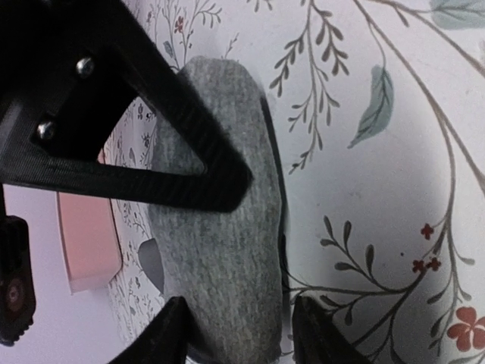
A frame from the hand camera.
1. Up or down relative to the camera picture to get the arm pointing at the grey cloth near (x=221, y=261)? Format: JSON
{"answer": "up"}
2. Sideways move to line up with the grey cloth near (x=221, y=261), please. (Unit: millimetres) Format: JSON Count left as positive.
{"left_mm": 6}
